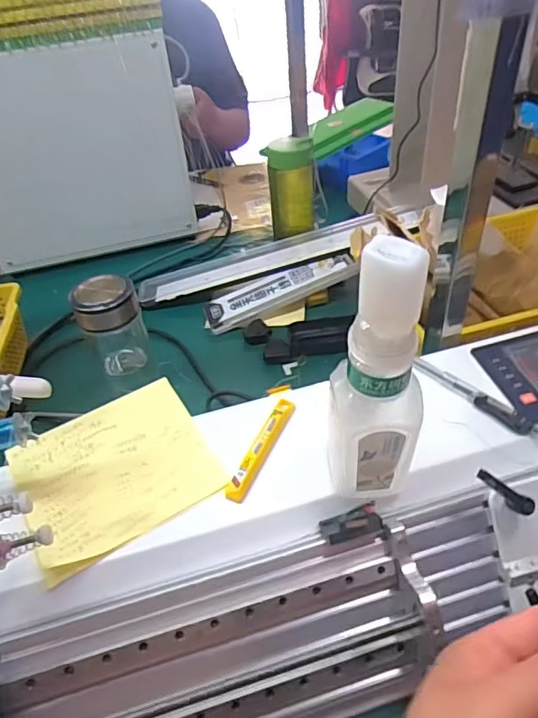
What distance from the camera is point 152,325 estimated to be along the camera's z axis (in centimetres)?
79.9

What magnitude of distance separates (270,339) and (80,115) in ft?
1.45

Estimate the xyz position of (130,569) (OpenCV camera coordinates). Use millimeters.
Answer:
(-102, 155, 390)

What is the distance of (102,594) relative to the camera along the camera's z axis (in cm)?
38.2

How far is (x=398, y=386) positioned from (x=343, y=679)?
8.78 inches

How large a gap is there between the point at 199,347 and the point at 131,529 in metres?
0.40

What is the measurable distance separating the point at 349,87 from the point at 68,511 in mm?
2305

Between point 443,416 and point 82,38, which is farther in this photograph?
point 82,38

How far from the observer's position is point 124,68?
755mm

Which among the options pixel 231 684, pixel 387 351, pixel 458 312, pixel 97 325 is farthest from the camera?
pixel 97 325

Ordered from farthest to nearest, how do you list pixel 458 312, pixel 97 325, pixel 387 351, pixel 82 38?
pixel 82 38 → pixel 97 325 → pixel 458 312 → pixel 387 351

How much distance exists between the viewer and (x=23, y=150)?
796 mm

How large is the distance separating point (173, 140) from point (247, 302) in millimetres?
295

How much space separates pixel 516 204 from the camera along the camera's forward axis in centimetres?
81.1

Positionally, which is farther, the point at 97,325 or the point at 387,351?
the point at 97,325

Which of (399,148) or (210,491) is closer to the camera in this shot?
(210,491)

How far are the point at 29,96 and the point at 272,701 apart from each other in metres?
0.80

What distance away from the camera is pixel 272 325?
756mm

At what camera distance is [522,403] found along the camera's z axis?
452mm

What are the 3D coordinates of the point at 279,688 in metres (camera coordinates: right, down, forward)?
(0.007, 0.235, 0.378)

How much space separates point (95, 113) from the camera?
79.1cm

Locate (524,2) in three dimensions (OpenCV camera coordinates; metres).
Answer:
(0.160, -0.223, 0.332)

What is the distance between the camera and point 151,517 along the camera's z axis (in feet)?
1.32
